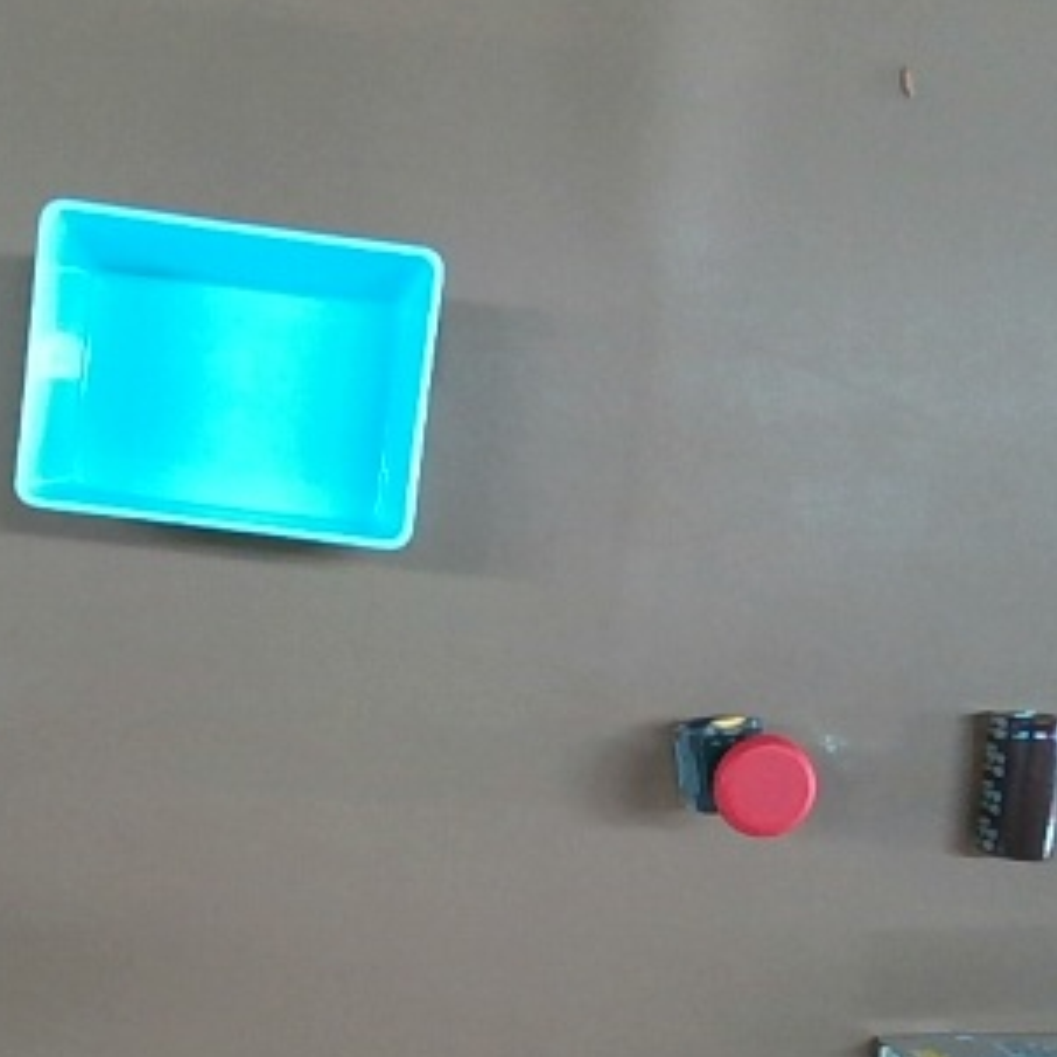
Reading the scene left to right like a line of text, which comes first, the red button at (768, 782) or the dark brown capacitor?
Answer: the red button
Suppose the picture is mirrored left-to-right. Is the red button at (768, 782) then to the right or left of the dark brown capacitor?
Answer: right
